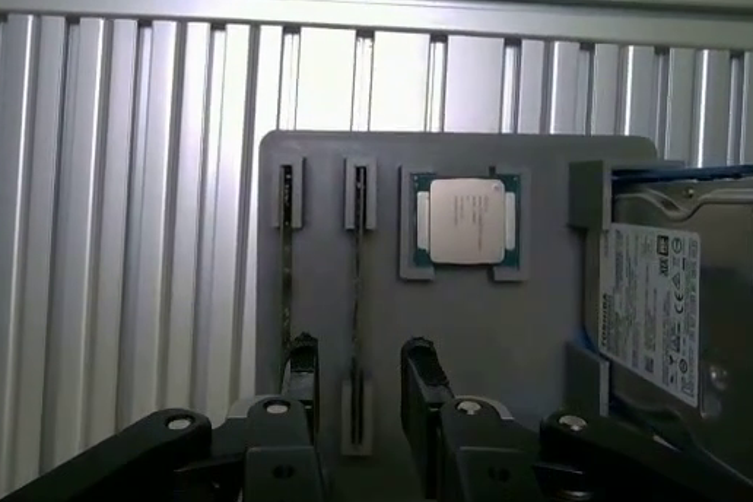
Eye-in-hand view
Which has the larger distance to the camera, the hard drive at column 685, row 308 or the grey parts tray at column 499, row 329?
grey parts tray

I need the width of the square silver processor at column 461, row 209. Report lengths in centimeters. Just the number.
4.3

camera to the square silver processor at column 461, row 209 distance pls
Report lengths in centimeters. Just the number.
28.3

